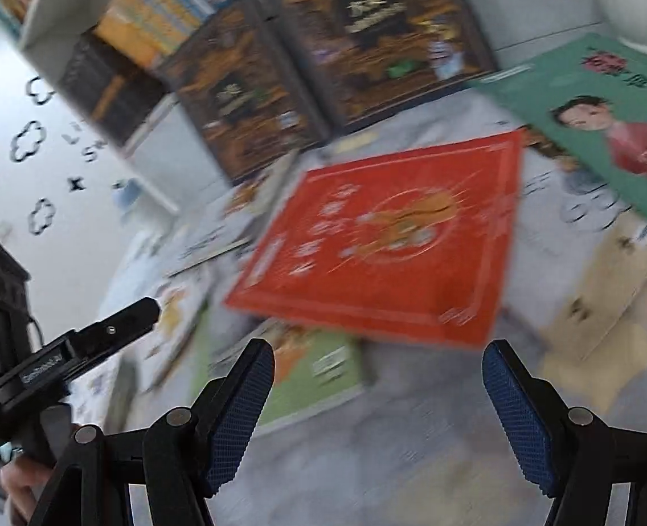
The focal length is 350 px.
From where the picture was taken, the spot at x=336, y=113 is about 39.1 centimeters away.
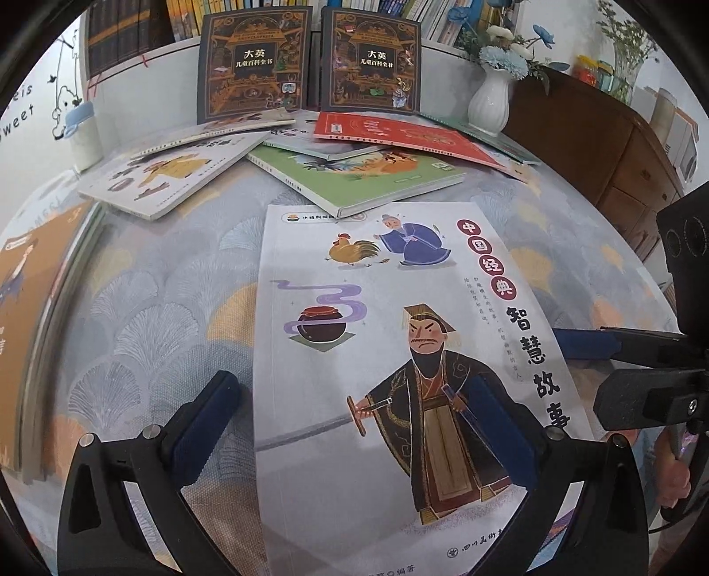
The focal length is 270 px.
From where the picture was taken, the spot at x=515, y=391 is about 11.2 centimeters away.
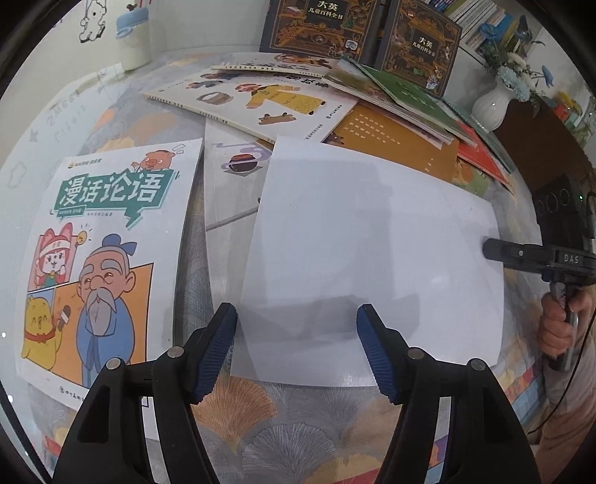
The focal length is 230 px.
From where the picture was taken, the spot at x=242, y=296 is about 12.1 centimeters away.
